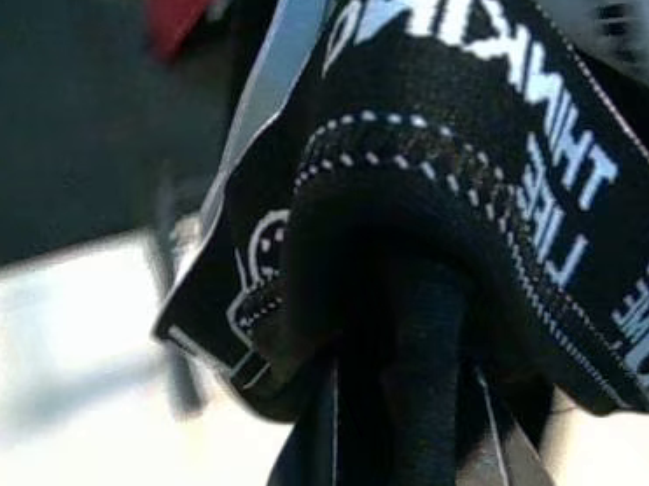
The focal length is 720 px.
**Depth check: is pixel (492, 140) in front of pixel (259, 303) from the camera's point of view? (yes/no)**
yes

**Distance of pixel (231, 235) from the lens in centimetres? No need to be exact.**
13 cm

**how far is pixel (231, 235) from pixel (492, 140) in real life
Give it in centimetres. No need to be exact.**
6 cm

